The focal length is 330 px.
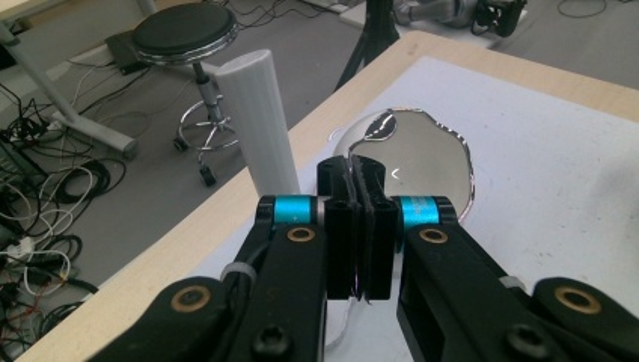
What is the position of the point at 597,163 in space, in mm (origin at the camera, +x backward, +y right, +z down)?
(-396, 343, -20)

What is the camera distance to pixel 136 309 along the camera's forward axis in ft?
1.051

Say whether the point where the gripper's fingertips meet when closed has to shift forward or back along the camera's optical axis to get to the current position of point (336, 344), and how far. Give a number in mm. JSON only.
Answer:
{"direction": "forward", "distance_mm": 168}

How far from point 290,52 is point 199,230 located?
1.608 metres

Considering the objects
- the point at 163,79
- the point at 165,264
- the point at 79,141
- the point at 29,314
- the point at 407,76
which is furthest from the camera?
the point at 163,79

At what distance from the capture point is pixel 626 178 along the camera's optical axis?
38.0 centimetres

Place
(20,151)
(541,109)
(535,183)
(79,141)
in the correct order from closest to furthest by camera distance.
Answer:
(535,183) < (541,109) < (20,151) < (79,141)

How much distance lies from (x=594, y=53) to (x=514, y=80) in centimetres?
159.7

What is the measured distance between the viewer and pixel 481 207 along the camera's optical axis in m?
0.367

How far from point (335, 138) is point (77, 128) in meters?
1.375

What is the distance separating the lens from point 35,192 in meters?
1.217

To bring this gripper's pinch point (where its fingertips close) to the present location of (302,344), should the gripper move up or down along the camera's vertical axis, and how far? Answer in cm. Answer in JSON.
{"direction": "down", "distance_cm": 1.7}

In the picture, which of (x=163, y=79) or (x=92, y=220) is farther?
(x=163, y=79)

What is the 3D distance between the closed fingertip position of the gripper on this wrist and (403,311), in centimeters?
4.2

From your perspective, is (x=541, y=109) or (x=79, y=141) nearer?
(x=541, y=109)

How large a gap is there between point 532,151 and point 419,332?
0.432 m

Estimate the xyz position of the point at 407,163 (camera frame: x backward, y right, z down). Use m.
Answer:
(-0.339, 0.093, -0.017)

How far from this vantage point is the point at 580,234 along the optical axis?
1.107 feet

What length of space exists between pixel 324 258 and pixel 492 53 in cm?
65.7

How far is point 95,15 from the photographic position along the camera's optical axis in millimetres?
1470

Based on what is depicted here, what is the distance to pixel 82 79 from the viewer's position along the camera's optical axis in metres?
1.781

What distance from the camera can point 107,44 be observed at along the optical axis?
6.313ft

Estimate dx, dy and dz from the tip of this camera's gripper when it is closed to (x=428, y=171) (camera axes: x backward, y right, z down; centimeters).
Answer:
(-22.0, 10.2, -1.6)

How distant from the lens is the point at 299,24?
2010 mm

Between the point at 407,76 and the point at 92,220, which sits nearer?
the point at 407,76

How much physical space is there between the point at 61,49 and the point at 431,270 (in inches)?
73.95

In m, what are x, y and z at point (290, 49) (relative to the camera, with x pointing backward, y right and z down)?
(-1.811, -0.155, -0.728)
